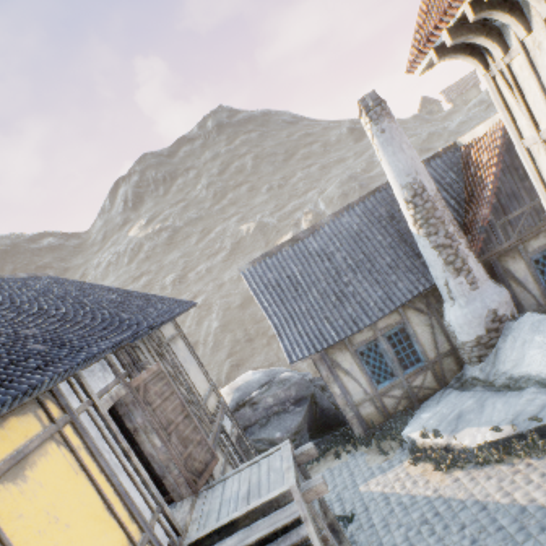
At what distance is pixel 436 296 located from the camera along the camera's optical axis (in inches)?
574

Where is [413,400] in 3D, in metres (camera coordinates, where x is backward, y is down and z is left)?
(-14.55, 3.73, -4.02)

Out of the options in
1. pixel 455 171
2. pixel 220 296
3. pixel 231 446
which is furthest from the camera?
pixel 220 296

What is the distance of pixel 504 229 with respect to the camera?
13798 mm

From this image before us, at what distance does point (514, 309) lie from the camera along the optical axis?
44.1ft

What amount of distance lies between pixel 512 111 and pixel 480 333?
26.3ft

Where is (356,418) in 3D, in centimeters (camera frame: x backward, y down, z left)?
(-1453, 426, -240)

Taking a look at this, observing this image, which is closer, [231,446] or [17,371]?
[17,371]

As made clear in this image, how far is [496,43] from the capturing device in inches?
228

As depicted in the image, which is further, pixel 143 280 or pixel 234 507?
pixel 143 280

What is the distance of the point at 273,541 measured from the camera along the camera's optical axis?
6.25 m

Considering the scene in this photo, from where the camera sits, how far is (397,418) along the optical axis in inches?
556

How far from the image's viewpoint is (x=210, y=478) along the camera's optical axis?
9.72 metres

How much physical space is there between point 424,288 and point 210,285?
2069 inches

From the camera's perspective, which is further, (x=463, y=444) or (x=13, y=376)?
(x=463, y=444)

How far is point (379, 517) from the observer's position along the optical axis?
34.2 ft

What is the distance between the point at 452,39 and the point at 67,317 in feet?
22.0

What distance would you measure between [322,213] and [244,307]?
21.9 m

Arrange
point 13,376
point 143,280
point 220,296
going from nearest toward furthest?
1. point 13,376
2. point 220,296
3. point 143,280

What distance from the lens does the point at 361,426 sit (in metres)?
14.5

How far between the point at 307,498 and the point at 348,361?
8.03 metres

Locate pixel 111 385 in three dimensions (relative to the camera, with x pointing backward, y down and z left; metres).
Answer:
(-7.80, 1.78, 2.49)

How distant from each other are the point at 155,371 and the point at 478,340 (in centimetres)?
841
